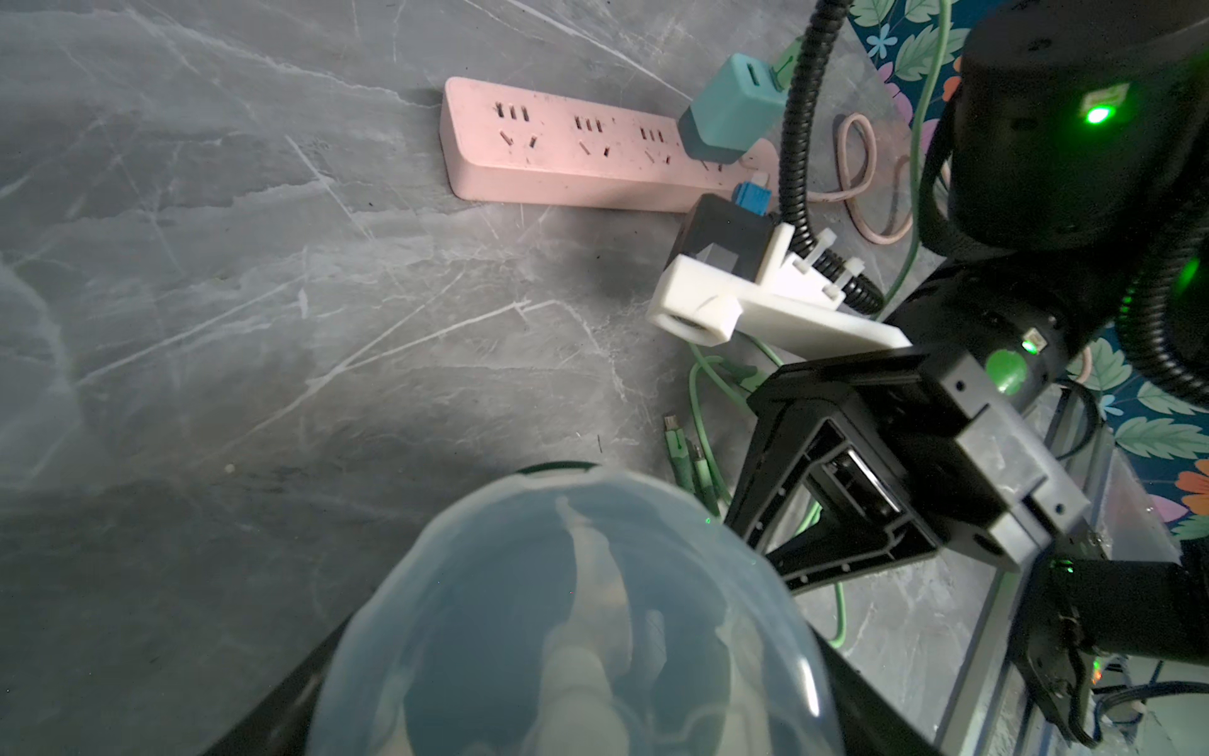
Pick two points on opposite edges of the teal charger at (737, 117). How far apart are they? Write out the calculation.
Actual span ≈ 4.2 cm
Edges: (704, 89), (761, 137)
Span in the image = √((761 - 704)² + (137 - 89)²) = 75 px
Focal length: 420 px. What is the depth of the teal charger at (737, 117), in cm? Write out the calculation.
Depth = focal length × actual span / span in the image = 420 × 4.2 / 75 = 23.5 cm
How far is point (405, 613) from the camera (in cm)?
6.9
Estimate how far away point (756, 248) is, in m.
0.162
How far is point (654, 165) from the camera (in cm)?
23.7
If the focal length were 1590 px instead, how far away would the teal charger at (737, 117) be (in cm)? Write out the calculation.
Depth = focal length × actual span / span in the image = 1590 × 4.2 / 75 = 89.0 cm
